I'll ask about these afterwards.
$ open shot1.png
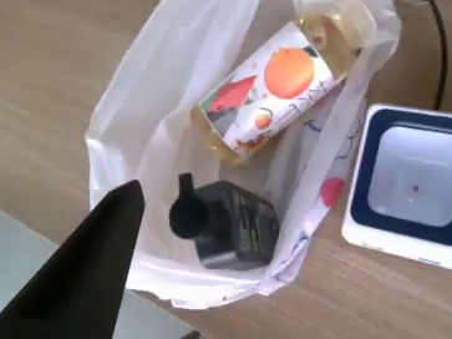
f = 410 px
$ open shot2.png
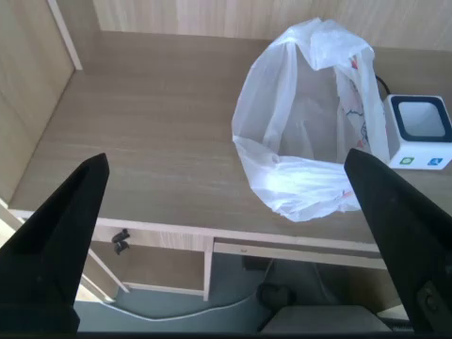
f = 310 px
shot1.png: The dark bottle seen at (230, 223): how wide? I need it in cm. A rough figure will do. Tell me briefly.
Probably around 6 cm.
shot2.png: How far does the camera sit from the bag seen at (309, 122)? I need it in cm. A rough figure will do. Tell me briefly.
It's 55 cm away.
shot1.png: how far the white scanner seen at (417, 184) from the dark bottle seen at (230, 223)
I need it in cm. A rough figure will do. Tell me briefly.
It's about 14 cm.
